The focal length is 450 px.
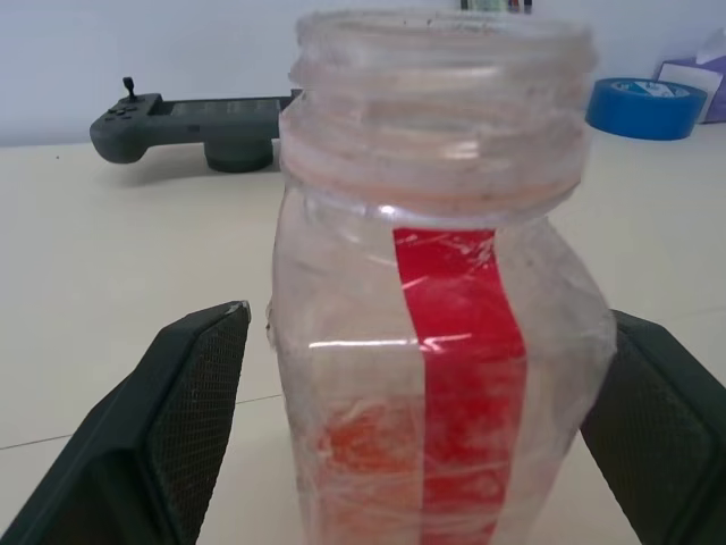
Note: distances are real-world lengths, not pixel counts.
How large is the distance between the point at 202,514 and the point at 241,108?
0.393 metres

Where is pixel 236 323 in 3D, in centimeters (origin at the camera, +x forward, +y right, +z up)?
(9.3, -2.6, -1.0)

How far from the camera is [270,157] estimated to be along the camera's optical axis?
42.5 cm

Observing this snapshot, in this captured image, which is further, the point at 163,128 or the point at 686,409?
the point at 163,128

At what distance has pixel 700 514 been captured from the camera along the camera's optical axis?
0.200 feet

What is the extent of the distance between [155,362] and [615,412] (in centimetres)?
7.6

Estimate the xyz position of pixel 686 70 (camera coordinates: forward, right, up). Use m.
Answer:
(0.571, 0.417, 0.264)

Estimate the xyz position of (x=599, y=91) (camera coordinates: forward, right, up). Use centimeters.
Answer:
(54.0, 28.7, 22.4)

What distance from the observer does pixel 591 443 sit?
83 mm

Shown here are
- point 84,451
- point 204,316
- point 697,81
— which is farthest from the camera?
point 697,81

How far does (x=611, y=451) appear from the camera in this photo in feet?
0.252

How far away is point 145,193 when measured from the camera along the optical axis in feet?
1.247

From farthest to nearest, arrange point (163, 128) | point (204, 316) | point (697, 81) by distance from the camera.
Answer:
point (697, 81), point (163, 128), point (204, 316)

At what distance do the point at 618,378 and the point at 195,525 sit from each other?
0.240ft

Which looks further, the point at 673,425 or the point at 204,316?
the point at 204,316

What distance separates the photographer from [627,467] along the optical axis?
0.239 feet

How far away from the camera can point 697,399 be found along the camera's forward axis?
0.203 ft

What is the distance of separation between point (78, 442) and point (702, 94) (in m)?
0.676

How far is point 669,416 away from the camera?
0.211 ft

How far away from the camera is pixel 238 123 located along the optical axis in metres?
0.385
